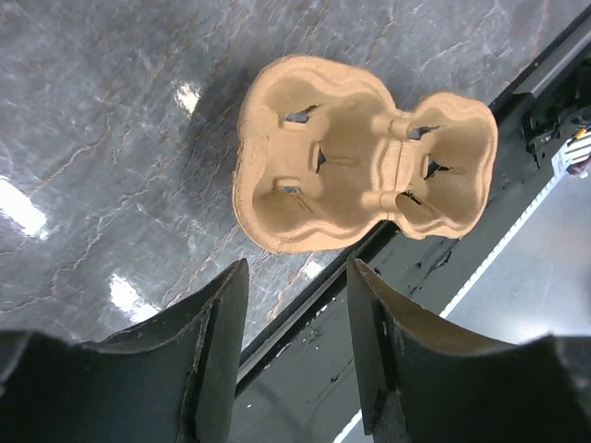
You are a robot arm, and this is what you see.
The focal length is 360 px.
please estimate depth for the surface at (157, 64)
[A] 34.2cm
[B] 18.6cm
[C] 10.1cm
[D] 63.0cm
[B]
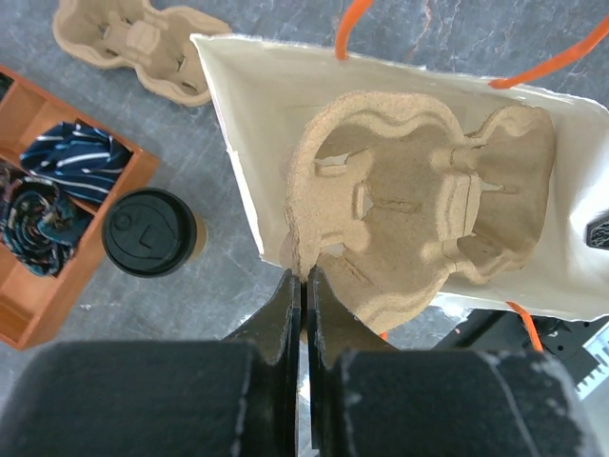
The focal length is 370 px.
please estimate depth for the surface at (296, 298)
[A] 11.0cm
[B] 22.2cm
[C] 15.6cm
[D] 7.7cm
[A]
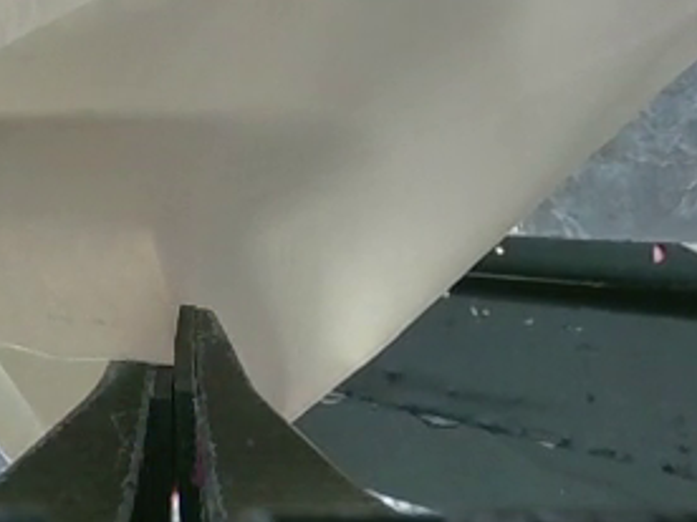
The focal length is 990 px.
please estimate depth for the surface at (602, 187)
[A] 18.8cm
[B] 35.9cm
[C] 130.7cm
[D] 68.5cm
[B]
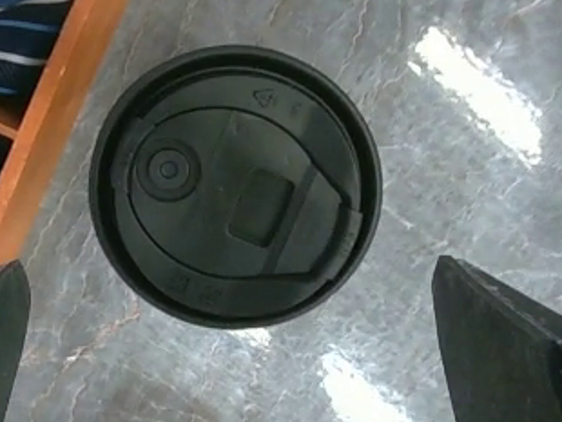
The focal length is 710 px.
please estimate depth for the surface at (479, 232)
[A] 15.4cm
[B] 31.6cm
[B]
